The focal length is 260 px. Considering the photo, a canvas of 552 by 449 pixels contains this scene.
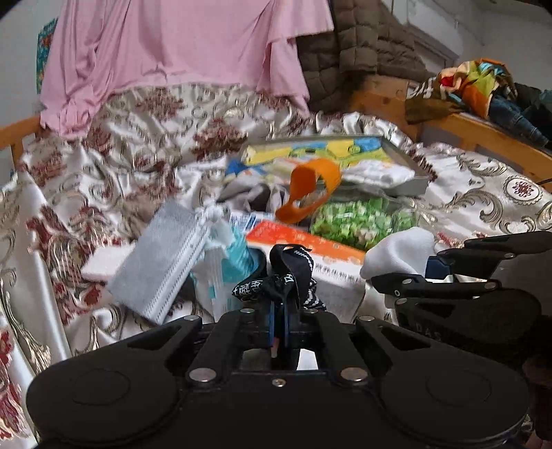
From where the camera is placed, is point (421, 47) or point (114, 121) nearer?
point (114, 121)

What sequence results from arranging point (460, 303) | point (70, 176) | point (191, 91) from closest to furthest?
point (460, 303) → point (70, 176) → point (191, 91)

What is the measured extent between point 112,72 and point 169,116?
1.630ft

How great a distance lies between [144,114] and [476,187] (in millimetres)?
832

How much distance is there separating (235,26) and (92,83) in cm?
66.0

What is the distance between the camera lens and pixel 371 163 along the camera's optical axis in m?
0.398

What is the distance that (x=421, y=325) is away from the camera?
11.1cm

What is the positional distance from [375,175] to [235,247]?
0.261m

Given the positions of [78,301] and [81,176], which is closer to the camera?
[78,301]

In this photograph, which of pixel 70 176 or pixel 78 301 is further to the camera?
pixel 70 176

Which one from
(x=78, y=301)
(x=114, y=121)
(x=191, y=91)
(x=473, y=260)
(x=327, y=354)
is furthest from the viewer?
(x=191, y=91)

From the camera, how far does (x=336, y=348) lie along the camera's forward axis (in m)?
0.074

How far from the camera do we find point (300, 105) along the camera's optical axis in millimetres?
832

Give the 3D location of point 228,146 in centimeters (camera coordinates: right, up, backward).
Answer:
(-13.2, 24.1, -63.9)

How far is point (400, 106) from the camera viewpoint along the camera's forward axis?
647mm

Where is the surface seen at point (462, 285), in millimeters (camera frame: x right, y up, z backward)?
(100, -26, -113)

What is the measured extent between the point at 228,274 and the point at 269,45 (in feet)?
3.127

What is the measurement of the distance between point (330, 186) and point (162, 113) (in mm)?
613

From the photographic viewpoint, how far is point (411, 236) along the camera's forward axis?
179 mm

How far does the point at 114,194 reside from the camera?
338mm

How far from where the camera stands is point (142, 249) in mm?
172

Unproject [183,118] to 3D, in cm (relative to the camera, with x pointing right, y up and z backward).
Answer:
(-27.1, 34.0, -64.3)

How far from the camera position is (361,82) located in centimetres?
78.8
